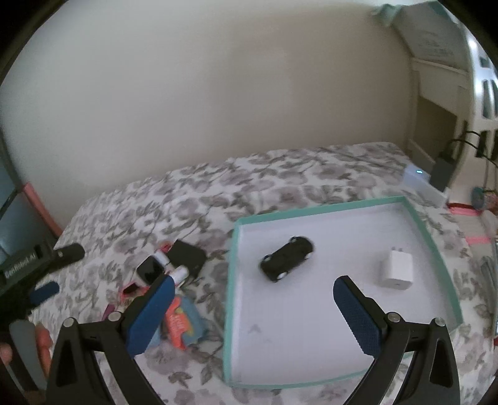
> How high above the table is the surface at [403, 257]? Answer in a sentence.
Relative to the table, the height of the surface at [403, 257] is 1 inch.
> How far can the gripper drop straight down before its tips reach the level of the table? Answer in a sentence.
To bring its tips level with the table, the hand must descend 5 inches.
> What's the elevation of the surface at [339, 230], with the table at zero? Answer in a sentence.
The surface at [339, 230] is 0 inches above the table.
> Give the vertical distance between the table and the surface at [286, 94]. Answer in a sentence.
The surface at [286, 94] is 5 inches above the table.
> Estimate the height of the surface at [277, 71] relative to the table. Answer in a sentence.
Relative to the table, the height of the surface at [277, 71] is 8 inches.
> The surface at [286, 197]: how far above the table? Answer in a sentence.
Measured up from the table, the surface at [286, 197] is at 0 inches.
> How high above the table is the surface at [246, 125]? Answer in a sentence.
Measured up from the table, the surface at [246, 125] is at 3 inches.
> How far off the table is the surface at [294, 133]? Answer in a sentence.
Measured up from the table, the surface at [294, 133] is at 1 inch.
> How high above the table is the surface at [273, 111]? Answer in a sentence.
The surface at [273, 111] is 4 inches above the table.
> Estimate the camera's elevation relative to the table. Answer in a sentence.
The camera is 9 inches above the table.
